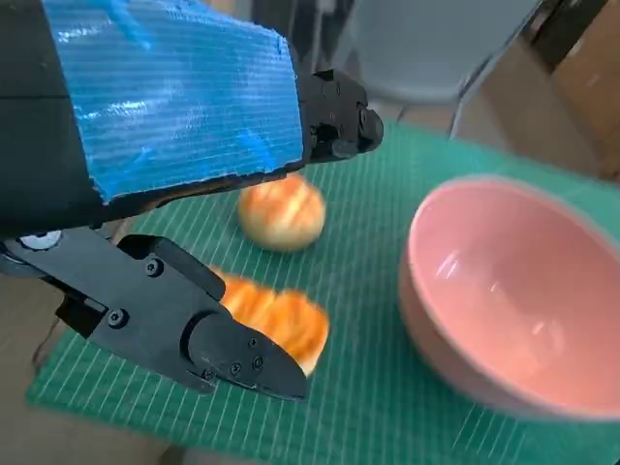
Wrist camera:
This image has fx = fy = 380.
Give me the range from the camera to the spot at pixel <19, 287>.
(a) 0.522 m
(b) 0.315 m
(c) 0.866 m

(c) 0.866 m

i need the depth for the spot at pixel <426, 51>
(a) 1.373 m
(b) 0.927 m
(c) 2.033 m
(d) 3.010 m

(b) 0.927 m

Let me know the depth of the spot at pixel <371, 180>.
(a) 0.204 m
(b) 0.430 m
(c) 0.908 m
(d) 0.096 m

(b) 0.430 m

